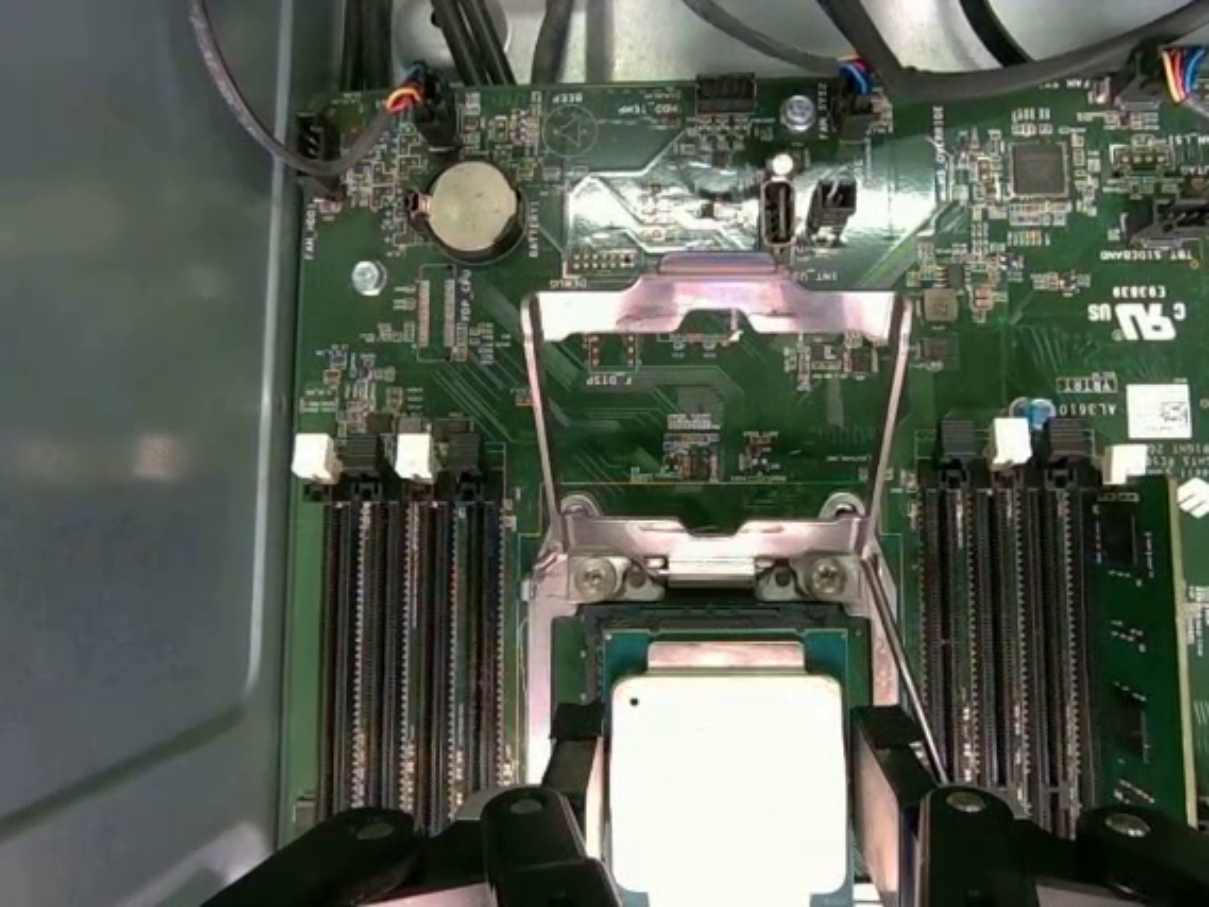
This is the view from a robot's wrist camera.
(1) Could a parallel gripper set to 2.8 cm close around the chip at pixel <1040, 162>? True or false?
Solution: True.
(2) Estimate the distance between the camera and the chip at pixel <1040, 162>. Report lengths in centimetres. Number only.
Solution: 18.1
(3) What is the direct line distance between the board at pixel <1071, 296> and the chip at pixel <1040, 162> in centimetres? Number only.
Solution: 3.0
